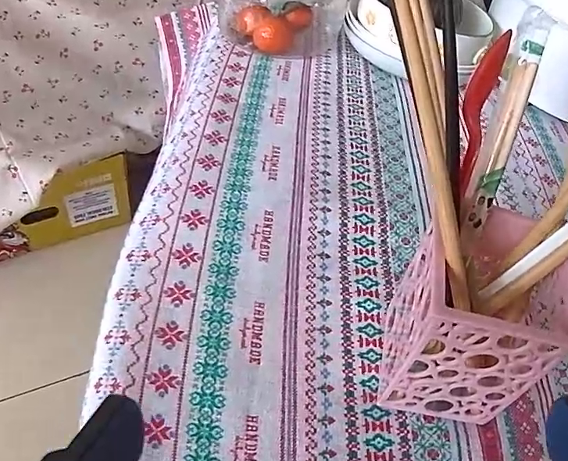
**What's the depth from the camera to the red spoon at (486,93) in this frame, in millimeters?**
Along the camera's viewing axis, the red spoon at (486,93) is 185 millimeters out.

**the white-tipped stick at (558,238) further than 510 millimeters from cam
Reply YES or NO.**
NO

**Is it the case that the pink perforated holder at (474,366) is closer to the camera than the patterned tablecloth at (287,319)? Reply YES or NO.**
YES

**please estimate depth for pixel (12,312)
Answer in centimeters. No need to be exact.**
In this image, the depth of pixel (12,312) is roughly 59 centimeters.

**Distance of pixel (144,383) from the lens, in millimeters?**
Pixel (144,383) appears at a camera distance of 239 millimeters.

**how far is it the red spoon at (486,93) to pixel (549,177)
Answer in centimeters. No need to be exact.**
The 3D distance between the red spoon at (486,93) and pixel (549,177) comes to 29 centimeters.

